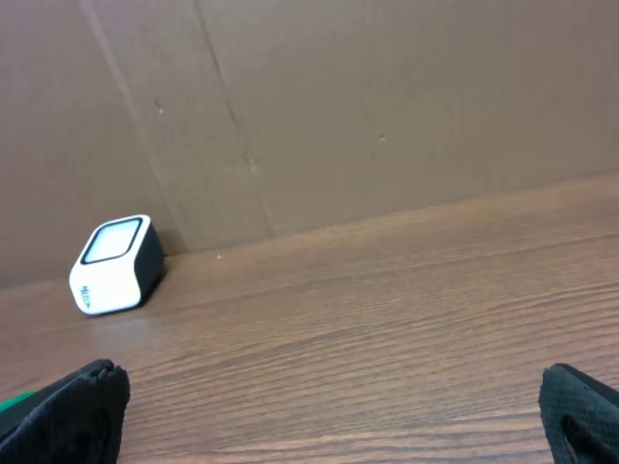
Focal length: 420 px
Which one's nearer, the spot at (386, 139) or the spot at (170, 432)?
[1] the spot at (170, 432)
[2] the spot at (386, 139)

[1]

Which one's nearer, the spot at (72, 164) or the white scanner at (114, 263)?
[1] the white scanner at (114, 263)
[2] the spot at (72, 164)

[1]

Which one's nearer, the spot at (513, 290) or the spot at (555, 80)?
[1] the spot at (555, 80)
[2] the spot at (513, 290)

[2]

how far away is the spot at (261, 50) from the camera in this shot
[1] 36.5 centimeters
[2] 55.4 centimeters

[2]

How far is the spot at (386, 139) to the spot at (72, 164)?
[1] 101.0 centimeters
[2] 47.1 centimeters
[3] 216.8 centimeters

[2]

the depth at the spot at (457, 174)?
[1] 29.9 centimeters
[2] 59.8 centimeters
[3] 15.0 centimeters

[2]

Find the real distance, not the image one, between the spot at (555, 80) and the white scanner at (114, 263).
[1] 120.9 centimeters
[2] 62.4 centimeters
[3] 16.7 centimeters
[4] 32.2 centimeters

[2]

